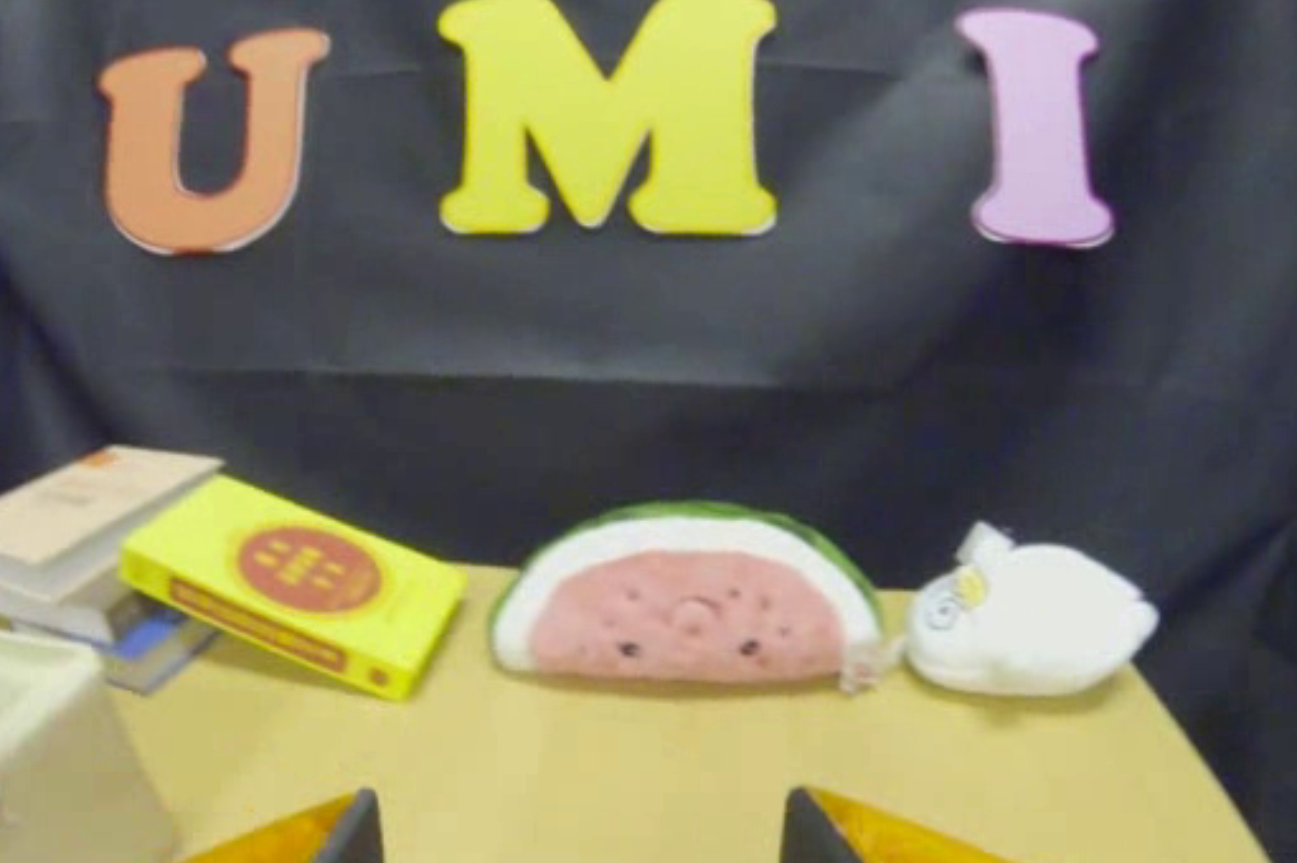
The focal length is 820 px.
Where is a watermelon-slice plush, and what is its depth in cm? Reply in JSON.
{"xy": [686, 587], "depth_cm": 59.3}
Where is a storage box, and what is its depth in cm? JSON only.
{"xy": [31, 828], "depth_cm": 27.4}
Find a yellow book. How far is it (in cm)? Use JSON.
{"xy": [313, 587], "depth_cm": 62.4}
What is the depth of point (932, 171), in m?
0.780
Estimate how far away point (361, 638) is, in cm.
58.7
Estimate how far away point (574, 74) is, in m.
0.800
